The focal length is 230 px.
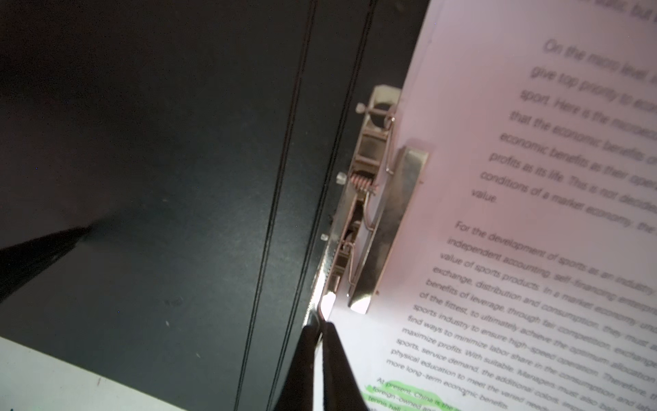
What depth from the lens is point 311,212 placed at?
0.101 m

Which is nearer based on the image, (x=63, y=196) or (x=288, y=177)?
(x=288, y=177)

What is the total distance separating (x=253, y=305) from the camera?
120mm

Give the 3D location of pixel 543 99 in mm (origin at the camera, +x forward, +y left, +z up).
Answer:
(76, -75, 33)

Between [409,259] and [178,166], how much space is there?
109 mm

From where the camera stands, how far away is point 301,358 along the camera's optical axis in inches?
2.88

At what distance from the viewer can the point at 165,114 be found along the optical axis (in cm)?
9.8

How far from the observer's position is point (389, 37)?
0.078 metres

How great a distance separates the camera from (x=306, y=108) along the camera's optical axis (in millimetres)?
89

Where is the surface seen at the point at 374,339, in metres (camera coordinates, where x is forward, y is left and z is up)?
(0.114, -0.029, -0.062)

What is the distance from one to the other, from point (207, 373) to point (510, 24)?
0.208 meters

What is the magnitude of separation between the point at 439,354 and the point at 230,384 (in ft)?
0.397

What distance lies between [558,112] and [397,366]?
119mm

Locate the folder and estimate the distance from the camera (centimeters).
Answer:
(142,178), 10.8 centimeters

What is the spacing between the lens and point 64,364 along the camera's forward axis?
6.55 inches

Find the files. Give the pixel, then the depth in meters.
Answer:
[533, 213], 0.086 meters

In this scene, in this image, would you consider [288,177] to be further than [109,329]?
No

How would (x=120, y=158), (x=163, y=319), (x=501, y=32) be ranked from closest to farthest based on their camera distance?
1. (x=501, y=32)
2. (x=120, y=158)
3. (x=163, y=319)

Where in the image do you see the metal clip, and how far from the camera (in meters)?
(384, 220), 0.096 meters

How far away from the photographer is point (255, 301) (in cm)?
11.9
